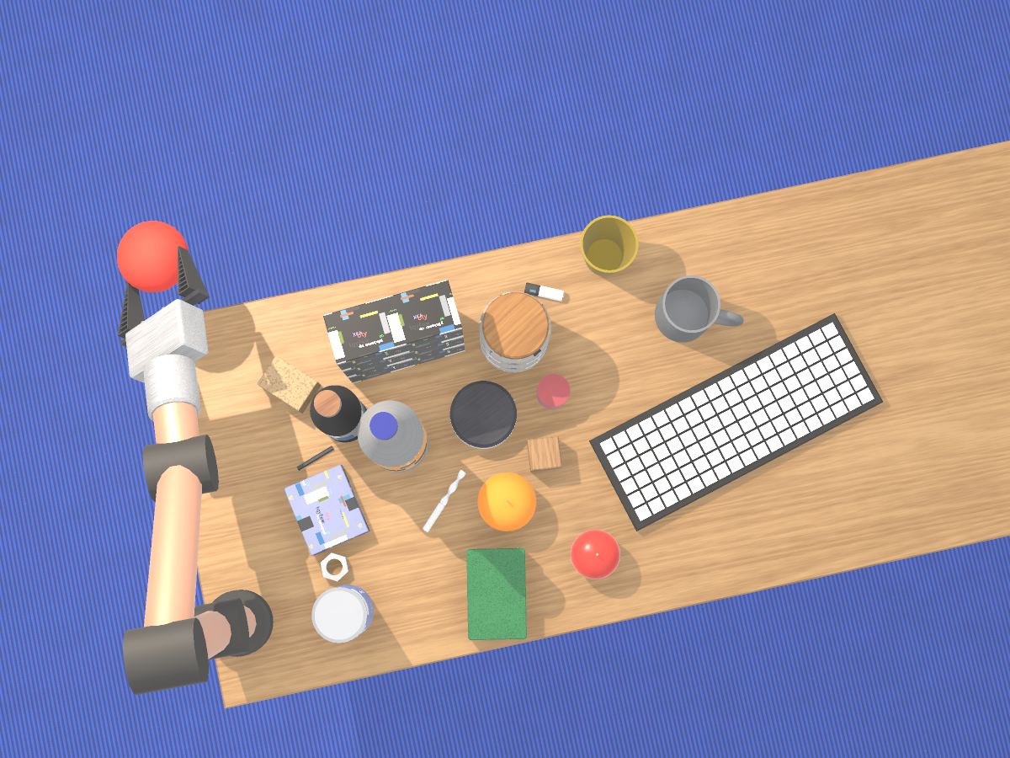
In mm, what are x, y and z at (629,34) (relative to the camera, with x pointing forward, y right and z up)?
(3017, 239, 665)

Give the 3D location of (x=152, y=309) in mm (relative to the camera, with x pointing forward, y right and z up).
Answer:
(2950, -664, 131)

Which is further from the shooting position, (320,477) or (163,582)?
(320,477)

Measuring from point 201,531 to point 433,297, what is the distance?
457 mm

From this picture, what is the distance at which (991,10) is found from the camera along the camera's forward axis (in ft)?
9.940

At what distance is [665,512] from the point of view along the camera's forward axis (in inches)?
78.27

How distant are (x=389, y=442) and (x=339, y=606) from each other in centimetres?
23.5

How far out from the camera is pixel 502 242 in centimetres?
297.1

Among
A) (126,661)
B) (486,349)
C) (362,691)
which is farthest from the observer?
(362,691)

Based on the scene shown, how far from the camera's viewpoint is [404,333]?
1.806 metres

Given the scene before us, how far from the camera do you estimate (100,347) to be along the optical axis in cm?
294.1

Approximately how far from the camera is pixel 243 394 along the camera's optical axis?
201.2 centimetres

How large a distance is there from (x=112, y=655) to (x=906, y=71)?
1.863m

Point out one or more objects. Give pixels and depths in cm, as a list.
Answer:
- keyboard [736, 422]: 200.1 cm
- can [342, 613]: 186.3 cm

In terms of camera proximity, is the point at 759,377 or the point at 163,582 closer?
the point at 163,582

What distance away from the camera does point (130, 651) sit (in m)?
1.483

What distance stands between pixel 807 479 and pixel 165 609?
34.34 inches

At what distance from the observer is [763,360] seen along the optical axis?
200.7 cm
